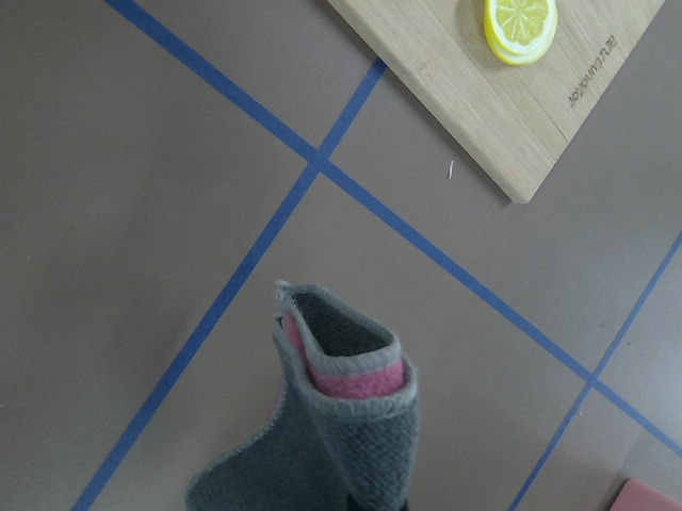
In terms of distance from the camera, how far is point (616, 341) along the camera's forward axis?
528mm

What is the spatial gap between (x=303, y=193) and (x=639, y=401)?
19.18 inches

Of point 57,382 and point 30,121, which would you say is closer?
point 30,121

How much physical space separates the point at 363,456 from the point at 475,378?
0.341 metres

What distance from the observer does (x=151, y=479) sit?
1.113 feet

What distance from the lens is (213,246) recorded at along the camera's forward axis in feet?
1.055

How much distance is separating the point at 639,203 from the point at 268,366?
1.309 feet

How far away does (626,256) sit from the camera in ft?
1.651

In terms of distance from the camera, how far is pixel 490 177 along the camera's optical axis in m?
0.405

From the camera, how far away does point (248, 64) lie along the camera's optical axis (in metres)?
0.306

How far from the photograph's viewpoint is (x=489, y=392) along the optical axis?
462 mm

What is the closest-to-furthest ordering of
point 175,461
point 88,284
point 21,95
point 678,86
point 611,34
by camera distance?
point 21,95
point 88,284
point 175,461
point 611,34
point 678,86

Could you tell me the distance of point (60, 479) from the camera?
31.3 cm

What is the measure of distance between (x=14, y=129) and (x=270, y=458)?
0.220 m

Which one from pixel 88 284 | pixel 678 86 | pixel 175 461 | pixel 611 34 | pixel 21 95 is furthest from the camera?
pixel 678 86

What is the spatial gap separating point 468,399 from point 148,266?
30.2 centimetres

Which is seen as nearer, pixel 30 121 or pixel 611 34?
pixel 30 121

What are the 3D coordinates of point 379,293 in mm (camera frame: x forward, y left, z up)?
(385, -30, -27)

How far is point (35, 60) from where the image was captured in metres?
0.260

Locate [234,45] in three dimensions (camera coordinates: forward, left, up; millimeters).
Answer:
(300, 64, 129)

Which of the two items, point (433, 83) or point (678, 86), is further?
point (678, 86)

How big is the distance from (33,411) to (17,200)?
0.127 meters

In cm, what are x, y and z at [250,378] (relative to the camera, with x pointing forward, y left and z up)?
(35.4, 6.5, -8.6)
